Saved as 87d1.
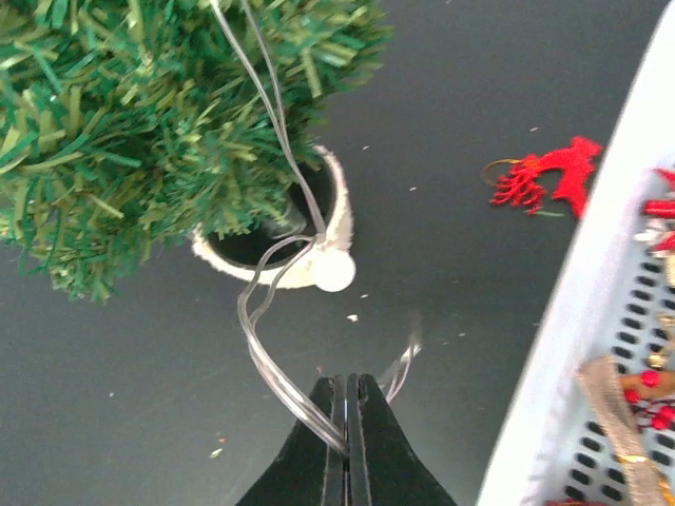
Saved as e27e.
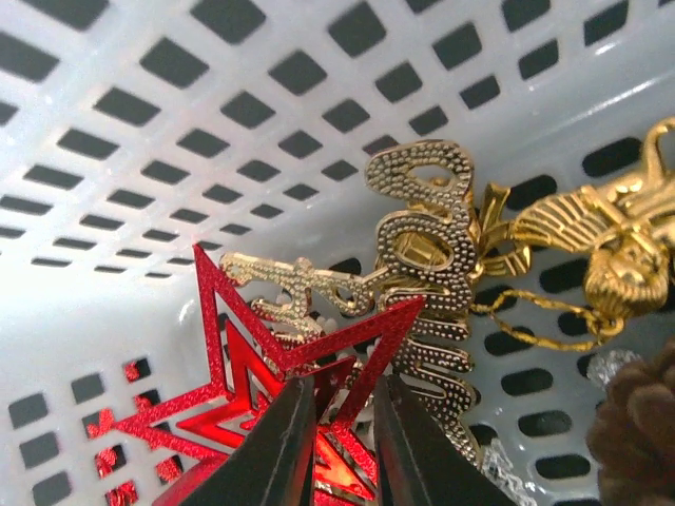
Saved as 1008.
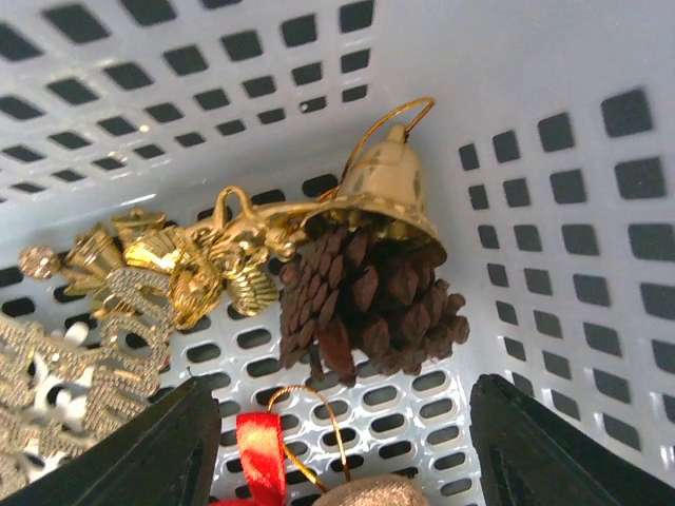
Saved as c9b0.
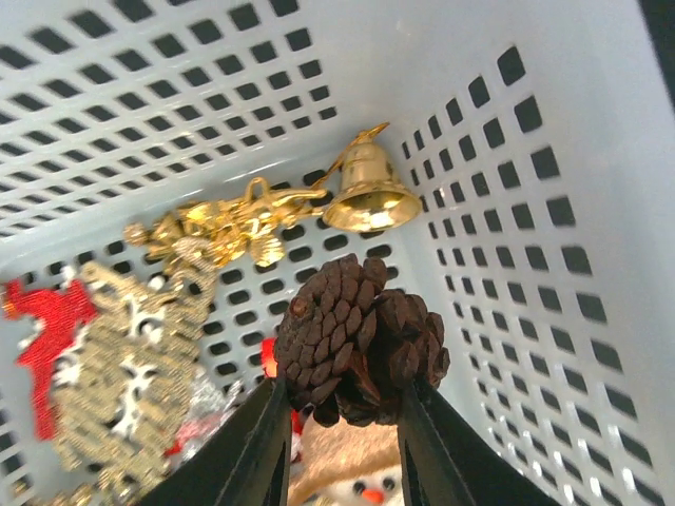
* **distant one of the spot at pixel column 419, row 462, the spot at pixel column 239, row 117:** the spot at pixel column 239, row 117
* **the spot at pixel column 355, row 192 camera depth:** 147 mm
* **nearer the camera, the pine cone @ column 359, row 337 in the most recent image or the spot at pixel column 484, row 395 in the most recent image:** the pine cone @ column 359, row 337 in the most recent image
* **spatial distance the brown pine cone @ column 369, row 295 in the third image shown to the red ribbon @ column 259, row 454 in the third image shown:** 71 mm
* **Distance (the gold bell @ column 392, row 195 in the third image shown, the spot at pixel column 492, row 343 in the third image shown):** 58 mm
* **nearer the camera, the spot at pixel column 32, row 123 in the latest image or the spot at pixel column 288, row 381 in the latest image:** the spot at pixel column 288, row 381 in the latest image
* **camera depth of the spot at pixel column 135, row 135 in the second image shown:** 64 mm
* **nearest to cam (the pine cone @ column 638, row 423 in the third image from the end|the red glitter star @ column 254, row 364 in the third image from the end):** the pine cone
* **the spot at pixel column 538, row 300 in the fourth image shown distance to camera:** 104 mm
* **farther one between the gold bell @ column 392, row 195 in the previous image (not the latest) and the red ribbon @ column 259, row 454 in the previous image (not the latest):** the red ribbon
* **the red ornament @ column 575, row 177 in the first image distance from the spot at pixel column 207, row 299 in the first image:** 293 mm
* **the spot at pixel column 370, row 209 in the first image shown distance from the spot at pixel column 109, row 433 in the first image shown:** 273 mm
